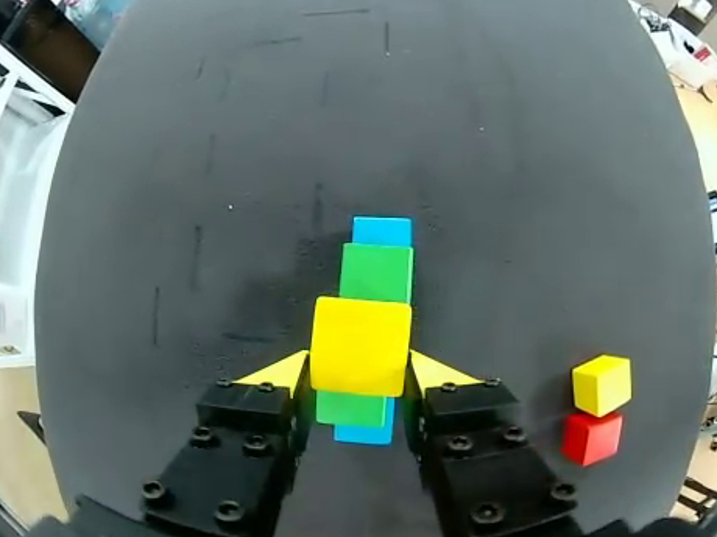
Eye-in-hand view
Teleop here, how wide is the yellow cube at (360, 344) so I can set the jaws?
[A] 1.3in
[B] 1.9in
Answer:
A
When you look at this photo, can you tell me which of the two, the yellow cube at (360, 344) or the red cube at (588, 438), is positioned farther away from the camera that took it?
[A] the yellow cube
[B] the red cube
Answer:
B
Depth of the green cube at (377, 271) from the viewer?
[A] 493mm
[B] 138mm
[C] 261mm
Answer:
B
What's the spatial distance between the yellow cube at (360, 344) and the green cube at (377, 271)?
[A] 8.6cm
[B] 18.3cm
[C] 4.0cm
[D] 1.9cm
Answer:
C
